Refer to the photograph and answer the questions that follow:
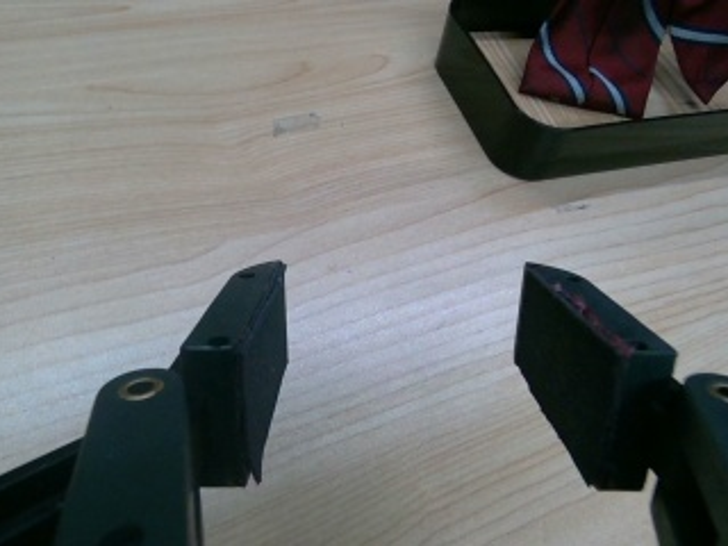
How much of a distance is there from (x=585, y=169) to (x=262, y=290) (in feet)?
0.618

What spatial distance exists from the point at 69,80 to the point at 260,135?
8.6 centimetres

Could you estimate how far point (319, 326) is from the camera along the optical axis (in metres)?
0.168

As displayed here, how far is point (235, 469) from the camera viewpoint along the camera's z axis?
2.93 inches

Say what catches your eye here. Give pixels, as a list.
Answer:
- bow tie [610, 51]

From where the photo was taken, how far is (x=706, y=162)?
250mm

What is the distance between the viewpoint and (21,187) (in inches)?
6.94

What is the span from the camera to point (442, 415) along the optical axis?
15.9 centimetres

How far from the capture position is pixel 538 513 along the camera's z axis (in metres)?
0.147

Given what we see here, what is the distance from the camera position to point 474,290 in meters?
0.186

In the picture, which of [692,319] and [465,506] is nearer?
[465,506]

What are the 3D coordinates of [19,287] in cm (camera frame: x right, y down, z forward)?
(-11.2, 0.5, 15.7)

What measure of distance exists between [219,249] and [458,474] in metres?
0.110

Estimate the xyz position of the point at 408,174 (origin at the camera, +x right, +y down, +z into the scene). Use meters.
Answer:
(0.019, -0.042, 0.212)

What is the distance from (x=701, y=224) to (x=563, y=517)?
155mm

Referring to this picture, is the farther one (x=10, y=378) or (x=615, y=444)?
(x=10, y=378)

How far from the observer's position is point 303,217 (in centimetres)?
19.1
